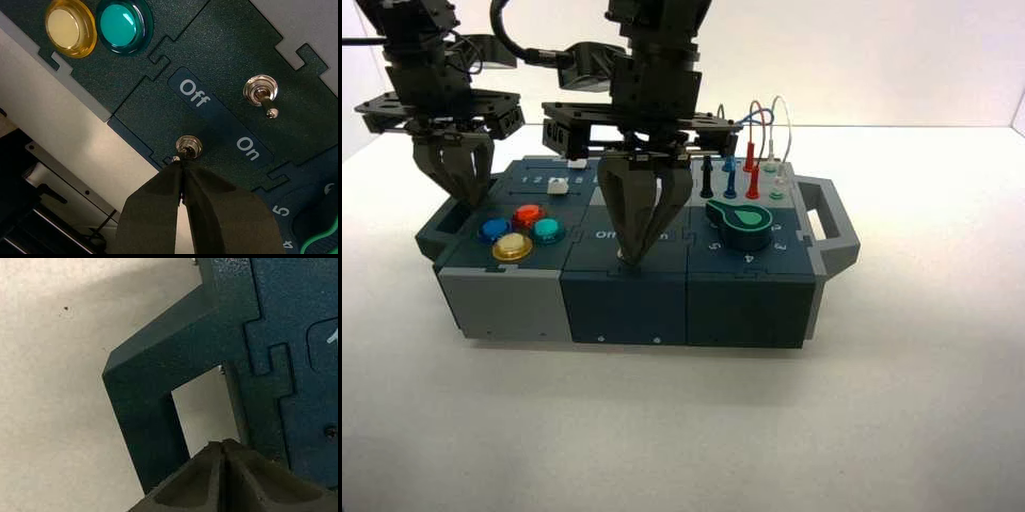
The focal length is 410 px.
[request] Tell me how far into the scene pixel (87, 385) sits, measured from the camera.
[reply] 21.2 cm
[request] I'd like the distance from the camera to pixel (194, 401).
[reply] 21.7 cm
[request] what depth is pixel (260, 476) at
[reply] 10.3 cm
